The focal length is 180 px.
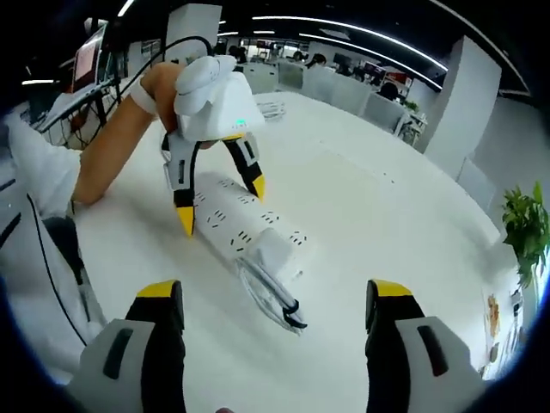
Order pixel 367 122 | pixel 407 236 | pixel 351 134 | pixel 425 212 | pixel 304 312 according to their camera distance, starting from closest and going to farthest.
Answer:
pixel 304 312 → pixel 407 236 → pixel 425 212 → pixel 351 134 → pixel 367 122

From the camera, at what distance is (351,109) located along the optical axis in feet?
3.111

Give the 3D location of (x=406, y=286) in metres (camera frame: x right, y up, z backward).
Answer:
(0.205, -0.126, -0.207)

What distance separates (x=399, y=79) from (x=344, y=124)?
487.7cm

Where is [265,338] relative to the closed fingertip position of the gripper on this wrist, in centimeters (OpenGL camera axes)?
(-2.1, -8.3, -2.4)

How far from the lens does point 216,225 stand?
21.3 centimetres

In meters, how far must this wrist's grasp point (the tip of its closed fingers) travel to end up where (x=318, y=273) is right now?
0.102

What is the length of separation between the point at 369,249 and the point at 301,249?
12.4 centimetres

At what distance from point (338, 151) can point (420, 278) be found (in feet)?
1.231

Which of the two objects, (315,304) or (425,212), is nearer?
(315,304)

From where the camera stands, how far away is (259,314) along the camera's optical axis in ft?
0.558

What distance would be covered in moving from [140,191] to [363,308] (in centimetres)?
39.2

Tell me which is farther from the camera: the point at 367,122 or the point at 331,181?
the point at 367,122

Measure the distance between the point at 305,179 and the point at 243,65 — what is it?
311.8 cm

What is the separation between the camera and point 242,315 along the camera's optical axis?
0.547 feet

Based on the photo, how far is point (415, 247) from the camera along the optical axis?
0.264 meters

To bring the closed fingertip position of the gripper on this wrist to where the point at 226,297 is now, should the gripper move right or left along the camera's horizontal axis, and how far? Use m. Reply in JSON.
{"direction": "left", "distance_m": 0.064}

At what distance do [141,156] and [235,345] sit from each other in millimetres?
418

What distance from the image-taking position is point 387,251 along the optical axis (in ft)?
0.822

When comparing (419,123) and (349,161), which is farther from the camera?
(419,123)

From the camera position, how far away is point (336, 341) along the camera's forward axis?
15.4cm

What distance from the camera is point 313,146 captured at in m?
0.451

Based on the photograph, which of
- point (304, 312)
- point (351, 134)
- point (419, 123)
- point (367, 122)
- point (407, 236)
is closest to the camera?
point (304, 312)

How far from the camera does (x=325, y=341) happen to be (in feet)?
0.505

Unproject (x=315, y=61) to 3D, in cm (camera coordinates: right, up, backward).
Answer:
(50.2, 175.0, -166.2)

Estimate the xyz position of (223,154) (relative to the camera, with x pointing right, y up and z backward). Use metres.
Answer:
(-0.108, 0.108, -0.366)

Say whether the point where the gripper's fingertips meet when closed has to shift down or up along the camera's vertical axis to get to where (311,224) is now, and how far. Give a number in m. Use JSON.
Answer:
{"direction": "up", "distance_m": 0.027}
